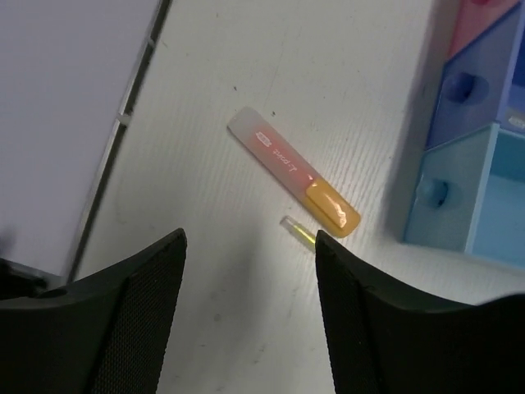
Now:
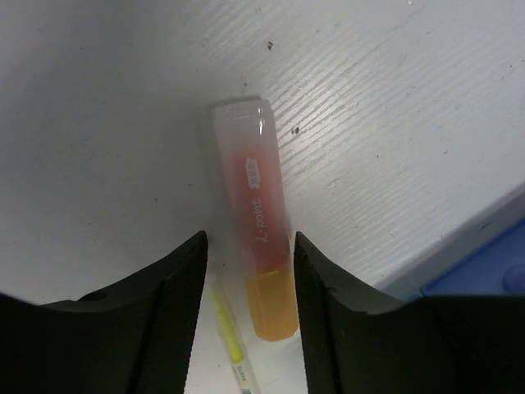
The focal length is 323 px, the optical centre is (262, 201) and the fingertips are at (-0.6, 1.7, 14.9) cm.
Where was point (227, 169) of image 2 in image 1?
[251, 146]
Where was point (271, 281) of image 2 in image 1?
[317, 190]
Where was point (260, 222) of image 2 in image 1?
[285, 161]
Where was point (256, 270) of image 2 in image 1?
[303, 190]
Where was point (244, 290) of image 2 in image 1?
[305, 211]
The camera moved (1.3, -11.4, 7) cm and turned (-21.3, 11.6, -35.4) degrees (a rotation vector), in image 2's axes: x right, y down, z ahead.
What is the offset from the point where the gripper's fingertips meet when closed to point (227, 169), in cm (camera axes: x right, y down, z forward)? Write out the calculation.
Same point in image 1: (251, 146)
Lens distortion: small
Corrected for the turn = (251, 146) rotated by (21.3, -11.6, 35.4) degrees = (262, -4)
Disparity in y = -4 − 169 = -173 px
Pixels from centre = -4 − 201 = -205 px
Depth = (focal length × move down − pixels from centre × move ahead) ÷ disparity = (323 × (-11.4) − (-205) × 7) ÷ (-173) = (-3682.2 − (-1435)) ÷ (-173) = -2247.2 ÷ (-173) = 13.0 cm
Right of the camera = (x − centre x) × depth ÷ focal length = (227 − 262) × 13.0 ÷ 323 = -1.4 cm
Down from the camera = (y − centre y) × depth ÷ focal length = (169 − 201) × 13.0 ÷ 323 = -1.3 cm
From the fingertips = (right, down, depth) − fingertips = (-1.4, -1.3, 13.0) − (-0.6, 1.7, 14.9) = (-0.8, -3.0, -1.9) cm
Between the fingers? no
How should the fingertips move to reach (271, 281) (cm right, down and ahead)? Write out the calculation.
Same point in image 1: (317, 190)
Lens distortion: small
Corrected for the turn = (317, 190) rotated by (21.3, -11.6, 35.4) degrees = (290, 88)
Disparity in y = 88 − 281 = -193 px
Pixels from centre = 88 − 201 = -113 px
Depth = (focal length × move down − pixels from centre × move ahead) ÷ disparity = (323 × (-11.4) − (-113) × 7) ÷ (-193) = (-3682.2 − (-791)) ÷ (-193) = -2891.2 ÷ (-193) = 15.0 cm
Right of the camera = (x − centre x) × depth ÷ focal length = (271 − 262) × 15.0 ÷ 323 = 0.4 cm
Down from the camera = (y − centre y) × depth ÷ focal length = (281 − 201) × 15.0 ÷ 323 = 3.7 cm
From the fingertips = (right, down, depth) − fingertips = (0.4, 3.7, 15.0) − (-0.6, 1.7, 14.9) = (1.0, 2.0, 0.1) cm
Between the fingers? maybe
